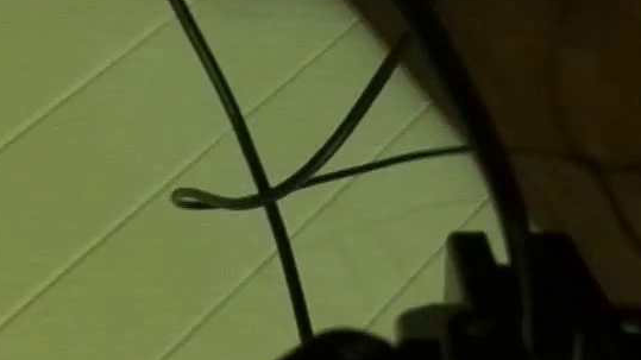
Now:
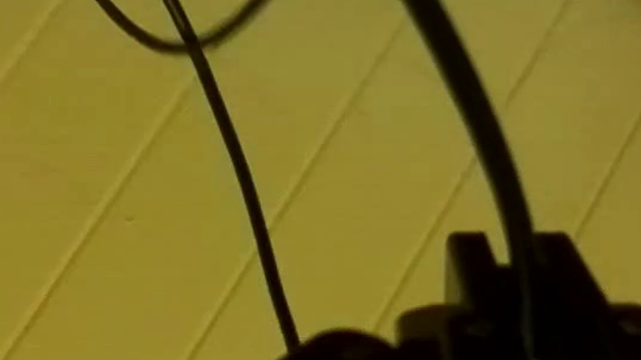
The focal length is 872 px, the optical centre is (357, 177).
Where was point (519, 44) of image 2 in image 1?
[412, 251]
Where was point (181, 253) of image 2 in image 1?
out of view
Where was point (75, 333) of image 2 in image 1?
out of view
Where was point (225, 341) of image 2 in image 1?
out of view
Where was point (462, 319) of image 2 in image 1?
on the gripper
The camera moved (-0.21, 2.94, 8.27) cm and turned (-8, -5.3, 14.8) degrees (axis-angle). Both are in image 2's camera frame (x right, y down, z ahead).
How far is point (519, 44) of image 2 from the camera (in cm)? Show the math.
Match in image 1: (412, 251)
Lens distortion: small
Corrected for the turn = (412, 251) rotated by (8, 5.3, -14.8) degrees = (494, 103)
Disparity in y = 103 - 44 = 59 px
Pixels from centre = 103 - 177 = -74 px
Depth = (focal length * move down - pixels from centre * move ahead) / disparity = (872 * 2.94 - (-74) * 8.27) / 59 = (2563.68 - (-611.98)) / 59 = 3175.66 / 59 = 53.8 cm
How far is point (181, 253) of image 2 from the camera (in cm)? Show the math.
Match in image 1: out of view, so can't triangulate
Depth ≈ 47.2 cm
